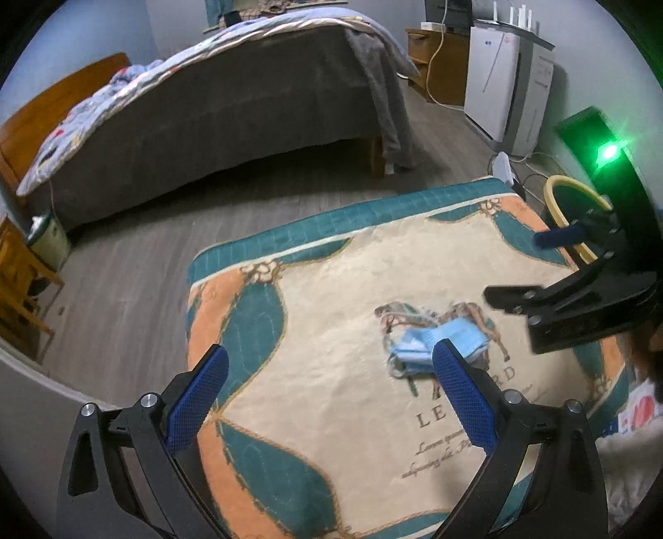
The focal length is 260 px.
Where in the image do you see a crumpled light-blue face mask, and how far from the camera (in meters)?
(415,345), 0.205 meters

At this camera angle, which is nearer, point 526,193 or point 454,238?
point 454,238

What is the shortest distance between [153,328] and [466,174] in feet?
3.495

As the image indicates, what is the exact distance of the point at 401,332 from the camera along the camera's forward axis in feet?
0.779

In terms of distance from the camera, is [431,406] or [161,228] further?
[161,228]

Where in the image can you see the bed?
(232, 103)

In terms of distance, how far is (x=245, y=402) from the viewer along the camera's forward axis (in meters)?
0.207

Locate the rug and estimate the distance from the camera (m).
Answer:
[340,290], 0.270 m

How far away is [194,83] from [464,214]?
744 mm

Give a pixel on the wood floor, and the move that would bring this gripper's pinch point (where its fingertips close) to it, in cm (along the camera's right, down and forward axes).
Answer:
(124,265), offset (-72.5, -6.3, 54.2)

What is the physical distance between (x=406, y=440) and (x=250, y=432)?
0.138 meters

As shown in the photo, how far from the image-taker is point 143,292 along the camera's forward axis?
1.955 ft

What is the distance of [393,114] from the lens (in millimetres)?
570

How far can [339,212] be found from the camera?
0.324m

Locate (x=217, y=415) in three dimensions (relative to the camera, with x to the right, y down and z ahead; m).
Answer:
(-0.109, 0.135, 0.199)

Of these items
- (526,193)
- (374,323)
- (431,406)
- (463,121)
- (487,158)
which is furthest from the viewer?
(463,121)

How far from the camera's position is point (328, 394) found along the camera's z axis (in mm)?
209

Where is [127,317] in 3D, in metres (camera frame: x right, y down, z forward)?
(-0.588, 0.125, 0.552)

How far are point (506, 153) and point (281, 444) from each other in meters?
1.246

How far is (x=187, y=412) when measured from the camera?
68mm

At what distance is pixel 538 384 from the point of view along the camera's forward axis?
0.583ft
